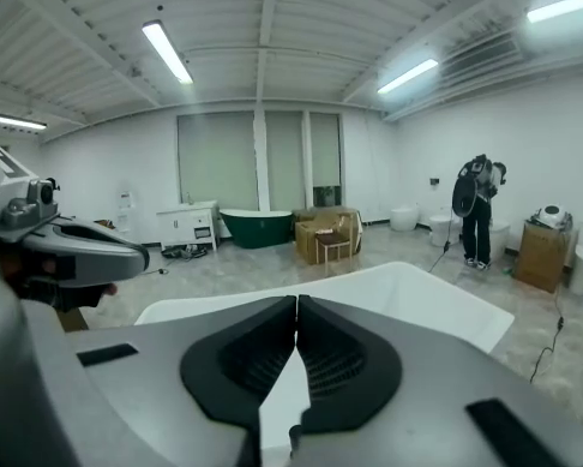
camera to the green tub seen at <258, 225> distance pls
approximately 9.9 feet

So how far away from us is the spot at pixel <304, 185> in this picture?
approximately 12.4 feet

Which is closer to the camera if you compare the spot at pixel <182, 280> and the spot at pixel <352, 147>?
the spot at pixel <182, 280>

